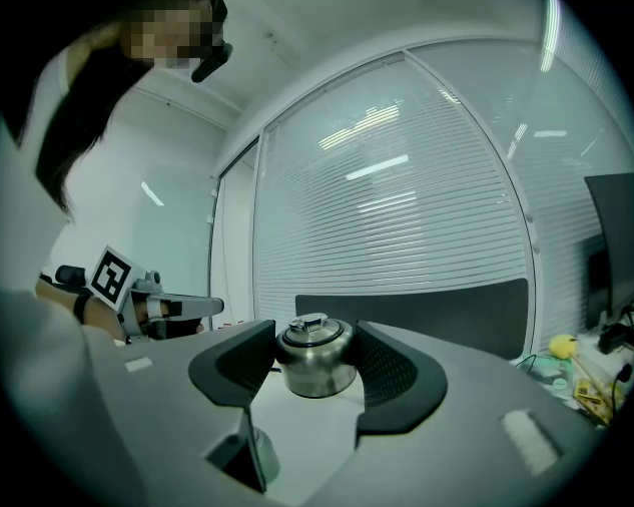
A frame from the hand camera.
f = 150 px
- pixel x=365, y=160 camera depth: 55.1 centimetres.
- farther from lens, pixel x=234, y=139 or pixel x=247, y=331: Pixel x=234, y=139.
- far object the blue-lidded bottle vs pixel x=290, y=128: Blue-lidded bottle not visible.
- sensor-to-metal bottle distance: 7.4 centimetres.
